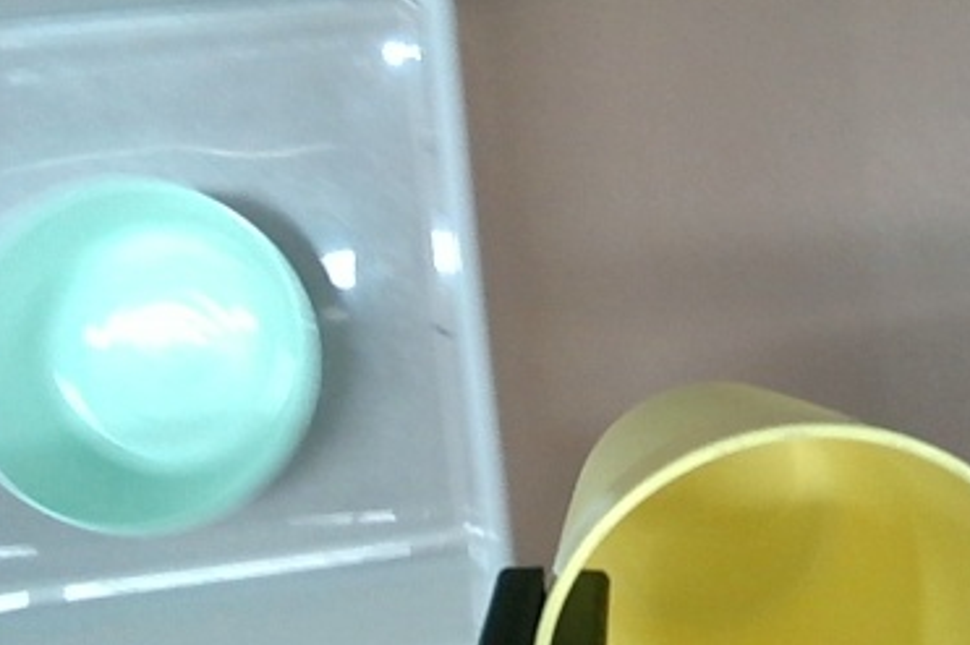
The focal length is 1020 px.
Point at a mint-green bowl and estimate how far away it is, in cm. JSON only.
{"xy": [129, 379], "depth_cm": 38.2}
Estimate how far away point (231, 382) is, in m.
0.386
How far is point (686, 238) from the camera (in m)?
0.404
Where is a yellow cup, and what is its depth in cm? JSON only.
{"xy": [798, 554], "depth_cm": 22.4}
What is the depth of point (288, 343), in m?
0.387
